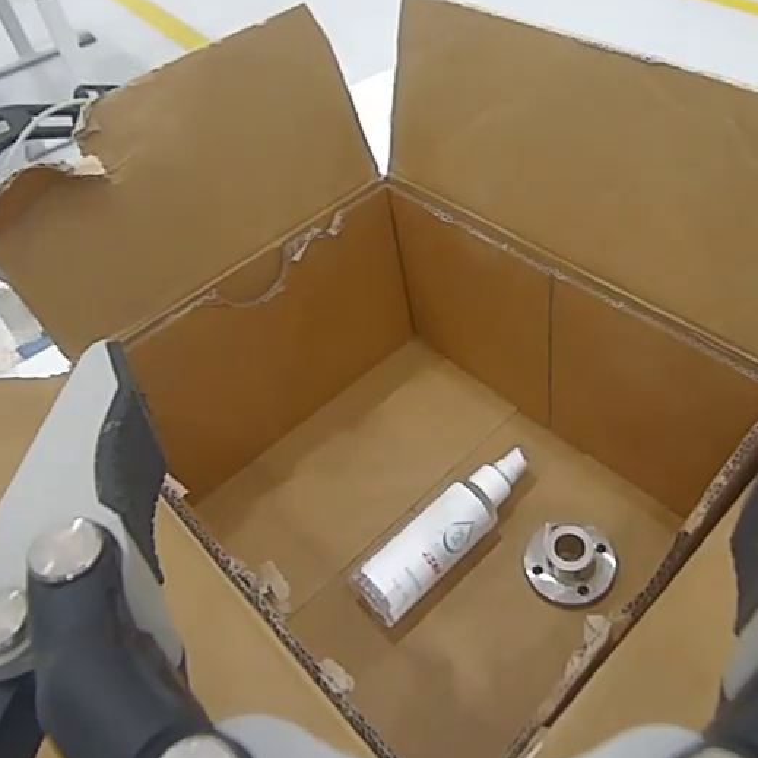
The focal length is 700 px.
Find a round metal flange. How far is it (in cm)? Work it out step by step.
Location: (568, 561)
Edges: (523, 565), (617, 565)
Size in pixels = 617 - 523 = 94 px
Physical size ≈ 5.8 cm
Distance = focal length * physical size / size in pixels = 700 * 5.8 / 94 = 43.2 cm
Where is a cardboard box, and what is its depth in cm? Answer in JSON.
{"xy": [600, 262], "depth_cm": 39.3}
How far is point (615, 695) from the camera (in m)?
0.236
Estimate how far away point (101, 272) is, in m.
0.382
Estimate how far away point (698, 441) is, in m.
0.397
